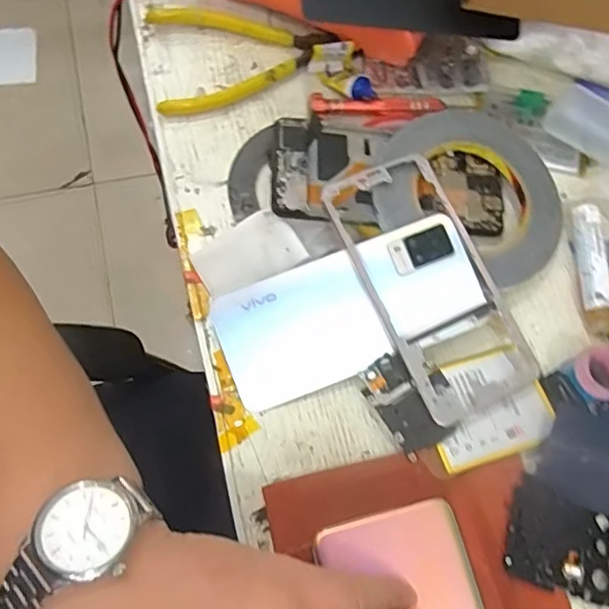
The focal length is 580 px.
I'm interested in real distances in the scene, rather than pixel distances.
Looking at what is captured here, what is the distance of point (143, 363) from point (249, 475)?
218 millimetres

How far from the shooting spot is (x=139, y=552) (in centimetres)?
22.8

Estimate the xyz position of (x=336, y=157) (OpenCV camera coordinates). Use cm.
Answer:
(2.1, -9.5, 37.9)

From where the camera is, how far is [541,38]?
407 mm

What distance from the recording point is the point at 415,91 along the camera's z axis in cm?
42.6

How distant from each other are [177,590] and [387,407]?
6.12 inches

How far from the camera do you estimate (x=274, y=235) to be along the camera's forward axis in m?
0.361

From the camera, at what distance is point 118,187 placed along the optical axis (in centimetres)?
123.8

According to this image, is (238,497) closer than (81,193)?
Yes

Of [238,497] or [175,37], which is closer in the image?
[238,497]

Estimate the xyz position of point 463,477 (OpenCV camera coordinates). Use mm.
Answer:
(89, 96, 326)

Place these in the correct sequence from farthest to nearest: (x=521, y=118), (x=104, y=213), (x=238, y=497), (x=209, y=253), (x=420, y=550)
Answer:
(x=104, y=213) > (x=521, y=118) > (x=209, y=253) > (x=238, y=497) > (x=420, y=550)

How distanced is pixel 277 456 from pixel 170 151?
0.215 meters

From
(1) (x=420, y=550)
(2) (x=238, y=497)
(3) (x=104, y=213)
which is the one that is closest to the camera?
(1) (x=420, y=550)

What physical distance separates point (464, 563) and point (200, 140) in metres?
0.305

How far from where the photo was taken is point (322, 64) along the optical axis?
1.371 feet

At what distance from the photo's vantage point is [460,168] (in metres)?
0.394

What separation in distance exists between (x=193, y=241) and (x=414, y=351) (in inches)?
6.13

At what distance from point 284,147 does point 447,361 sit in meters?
0.168

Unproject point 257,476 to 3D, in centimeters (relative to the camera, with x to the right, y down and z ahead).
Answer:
(-2.6, 9.6, 32.5)

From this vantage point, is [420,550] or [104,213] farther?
[104,213]

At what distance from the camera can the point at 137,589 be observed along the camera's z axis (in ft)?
0.725

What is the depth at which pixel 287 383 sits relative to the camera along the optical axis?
340 mm
